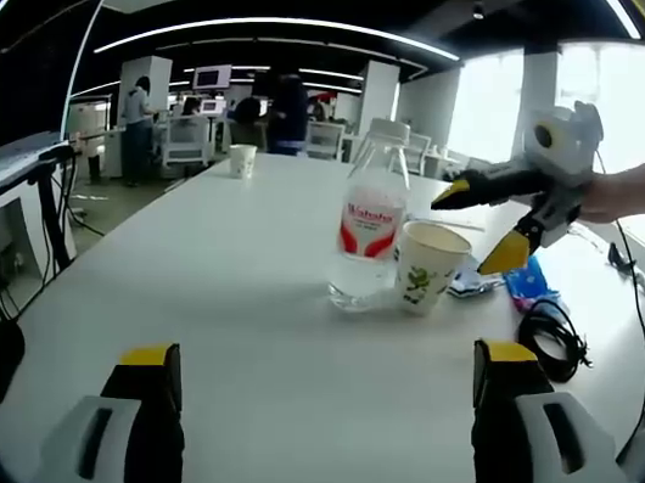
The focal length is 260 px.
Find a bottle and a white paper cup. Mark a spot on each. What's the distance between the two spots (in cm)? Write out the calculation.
Bottle: pixel (376, 192), depth: about 19.3 cm
White paper cup: pixel (433, 250), depth: about 21.2 cm
Difference in the image plane: about 7.3 cm
Depth difference = 21.2 - 19.3 = 1.9 cm
Total distance = sqrt(difference in the image plane^2 + depth difference^2) = sqrt(7.3^2 + 1.9^2) = 7.5 cm
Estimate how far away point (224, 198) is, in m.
0.486
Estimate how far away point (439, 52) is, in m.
3.206
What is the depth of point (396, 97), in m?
4.826
